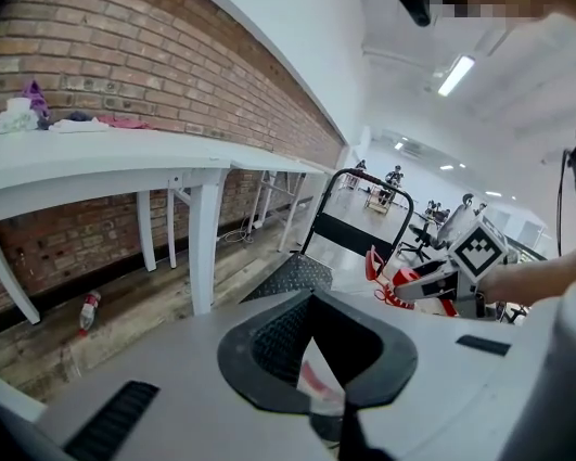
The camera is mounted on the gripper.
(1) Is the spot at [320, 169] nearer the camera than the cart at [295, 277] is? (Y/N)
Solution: N
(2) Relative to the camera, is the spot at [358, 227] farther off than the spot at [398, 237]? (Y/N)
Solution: Y
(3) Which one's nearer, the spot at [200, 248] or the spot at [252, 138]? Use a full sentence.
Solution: Of the spot at [252, 138] and the spot at [200, 248], the one nearer the lens is the spot at [200, 248].
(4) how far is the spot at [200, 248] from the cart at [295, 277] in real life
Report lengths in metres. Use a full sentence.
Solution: Measured point to point, the cart at [295, 277] and the spot at [200, 248] are 0.609 m apart.
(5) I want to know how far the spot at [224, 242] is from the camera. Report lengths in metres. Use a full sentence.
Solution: The spot at [224, 242] is at a depth of 1.295 m.
